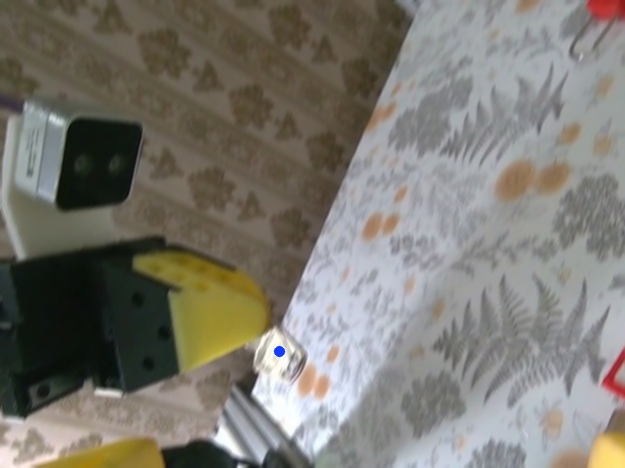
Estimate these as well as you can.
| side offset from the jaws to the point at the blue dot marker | 4.1 centimetres left |
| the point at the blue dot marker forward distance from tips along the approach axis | 10.6 centimetres |
